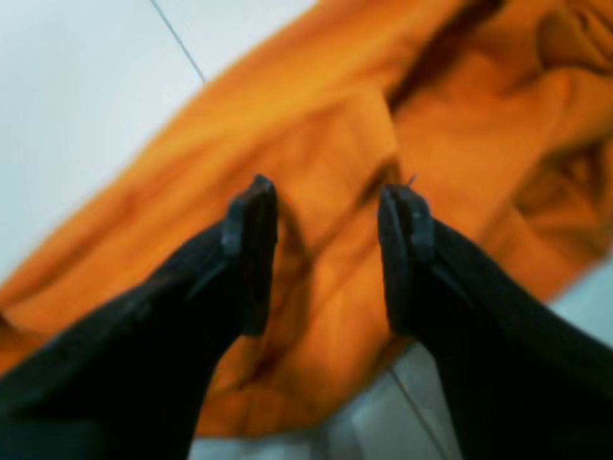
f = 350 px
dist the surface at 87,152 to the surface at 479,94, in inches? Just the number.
7.7
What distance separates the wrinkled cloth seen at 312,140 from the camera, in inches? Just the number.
5.7
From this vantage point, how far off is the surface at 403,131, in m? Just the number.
0.151
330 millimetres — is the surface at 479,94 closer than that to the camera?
yes
